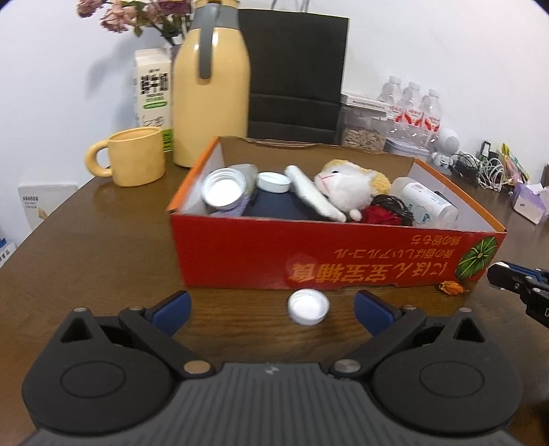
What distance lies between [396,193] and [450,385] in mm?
269

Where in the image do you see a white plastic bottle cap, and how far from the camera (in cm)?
[307, 306], 18.5 cm

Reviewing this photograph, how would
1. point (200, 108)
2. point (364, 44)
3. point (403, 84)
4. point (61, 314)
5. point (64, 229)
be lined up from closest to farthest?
point (61, 314) → point (64, 229) → point (200, 108) → point (364, 44) → point (403, 84)

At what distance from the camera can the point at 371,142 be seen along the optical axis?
1.693ft

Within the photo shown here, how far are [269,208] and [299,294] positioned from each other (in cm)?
7.2

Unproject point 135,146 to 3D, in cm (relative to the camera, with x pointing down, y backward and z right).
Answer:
(-12.2, -32.4, -20.2)

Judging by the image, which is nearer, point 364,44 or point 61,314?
point 61,314

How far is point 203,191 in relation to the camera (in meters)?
0.24

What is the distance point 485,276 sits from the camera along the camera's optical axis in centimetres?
23.6

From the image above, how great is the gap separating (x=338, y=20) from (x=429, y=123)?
360mm

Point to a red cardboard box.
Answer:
(308, 257)

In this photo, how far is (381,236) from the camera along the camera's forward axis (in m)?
0.18

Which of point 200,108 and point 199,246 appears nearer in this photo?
point 199,246

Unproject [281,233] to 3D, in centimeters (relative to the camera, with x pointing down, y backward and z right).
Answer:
(0.2, -16.9, 0.6)

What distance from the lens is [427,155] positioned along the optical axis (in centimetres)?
52.3

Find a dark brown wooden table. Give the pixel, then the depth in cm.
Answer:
(102, 247), 23.2 cm

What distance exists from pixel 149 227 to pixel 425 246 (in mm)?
282

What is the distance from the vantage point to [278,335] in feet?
0.56

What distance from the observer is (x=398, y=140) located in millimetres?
560

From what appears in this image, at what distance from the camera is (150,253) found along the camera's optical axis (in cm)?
23.3
